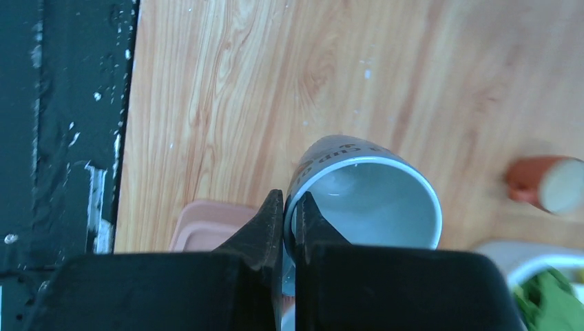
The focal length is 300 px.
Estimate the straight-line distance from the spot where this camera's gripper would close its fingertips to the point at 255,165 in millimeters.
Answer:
150

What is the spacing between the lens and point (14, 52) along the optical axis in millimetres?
225

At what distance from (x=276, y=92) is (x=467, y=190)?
264mm

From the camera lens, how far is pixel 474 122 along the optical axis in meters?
0.34

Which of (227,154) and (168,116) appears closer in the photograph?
(168,116)

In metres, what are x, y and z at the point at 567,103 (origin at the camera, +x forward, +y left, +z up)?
(0.357, -0.339, 0.073)

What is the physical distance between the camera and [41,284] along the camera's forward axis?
27.6 centimetres

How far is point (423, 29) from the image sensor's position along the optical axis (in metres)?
0.29

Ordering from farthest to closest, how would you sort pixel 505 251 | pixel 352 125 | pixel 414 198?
pixel 505 251, pixel 352 125, pixel 414 198

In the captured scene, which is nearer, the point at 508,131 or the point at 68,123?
the point at 68,123

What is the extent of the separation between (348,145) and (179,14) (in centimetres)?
19.8

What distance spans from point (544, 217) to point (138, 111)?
1.696 feet

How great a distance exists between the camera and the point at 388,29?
0.943 ft

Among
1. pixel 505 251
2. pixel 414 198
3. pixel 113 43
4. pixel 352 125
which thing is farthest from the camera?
pixel 505 251

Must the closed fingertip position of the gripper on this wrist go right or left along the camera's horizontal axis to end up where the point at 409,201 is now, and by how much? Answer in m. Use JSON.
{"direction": "right", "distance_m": 0.066}

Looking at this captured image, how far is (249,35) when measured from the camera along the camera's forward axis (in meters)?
0.26

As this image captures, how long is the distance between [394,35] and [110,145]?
0.29m

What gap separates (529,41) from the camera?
0.32 meters

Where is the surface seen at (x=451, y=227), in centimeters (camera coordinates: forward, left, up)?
(37.1, -20.5, -8.0)

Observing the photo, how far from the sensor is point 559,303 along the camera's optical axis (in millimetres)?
329

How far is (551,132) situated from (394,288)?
1.512 feet

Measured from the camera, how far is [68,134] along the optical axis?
0.25 m

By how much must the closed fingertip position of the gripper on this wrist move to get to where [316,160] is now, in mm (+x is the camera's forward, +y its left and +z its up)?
(-13, -18, 20)

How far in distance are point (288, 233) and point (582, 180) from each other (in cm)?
39.4

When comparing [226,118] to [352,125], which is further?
[352,125]

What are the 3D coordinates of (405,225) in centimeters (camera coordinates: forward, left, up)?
(14.9, -5.9, -3.1)

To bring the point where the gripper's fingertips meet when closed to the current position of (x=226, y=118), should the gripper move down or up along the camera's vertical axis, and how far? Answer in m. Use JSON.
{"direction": "up", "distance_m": 0.061}
